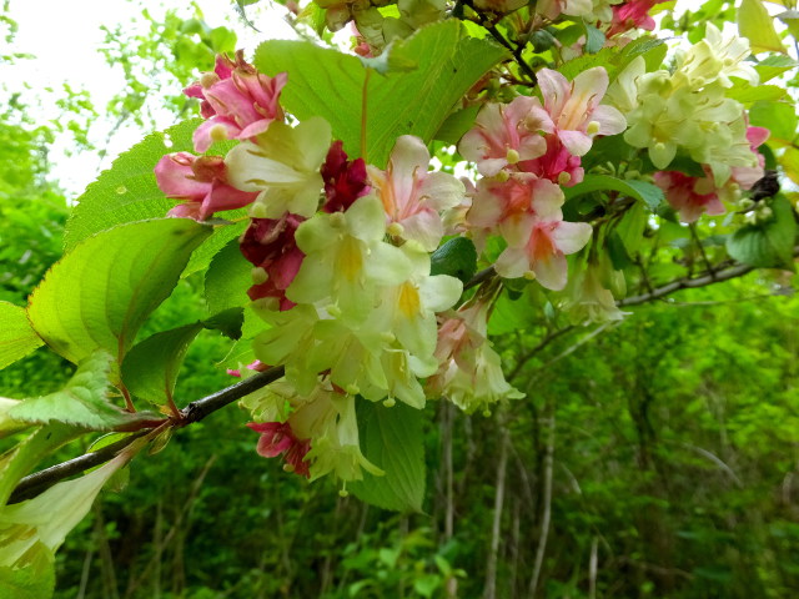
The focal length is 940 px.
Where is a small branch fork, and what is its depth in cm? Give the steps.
Position in the image: (114, 448)
Edge pixels: (9, 498), (281, 371)
Size in pixels = √((281 - 9)² + (498 - 371)²) = 300 px
True size ≈ 9.4 cm
Distance from the camera = focal length × true size / size in pixels = 940 × 9.4 / 300 = 29.5 cm
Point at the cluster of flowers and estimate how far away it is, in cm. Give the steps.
Position in the image: (335, 271)
Edge pixels: (226, 58), (413, 406)
Size in pixels = √((413 - 226)² + (406 - 58)²) = 395 px
True size ≈ 11.3 cm
Distance from the camera = focal length × true size / size in pixels = 940 × 11.3 / 395 = 26.9 cm
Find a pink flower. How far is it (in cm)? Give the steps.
Position in the image: (415, 192)
Edge pixels: (397, 139), (433, 248)
Size in pixels = √((433 - 397)² + (248 - 139)²) = 115 px
True size ≈ 3.4 cm
Distance from the camera = focal length × true size / size in pixels = 940 × 3.4 / 115 = 27.8 cm
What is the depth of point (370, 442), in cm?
36.8
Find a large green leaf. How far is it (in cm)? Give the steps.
Position in the image: (387, 91)
Edge pixels: (282, 94), (504, 56)
Size in pixels = √((504 - 282)² + (94 - 56)²) = 225 px
True size ≈ 6.4 cm
Distance from the camera = focal length × true size / size in pixels = 940 × 6.4 / 225 = 26.7 cm
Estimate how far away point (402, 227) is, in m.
0.266
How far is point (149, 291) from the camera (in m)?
0.289
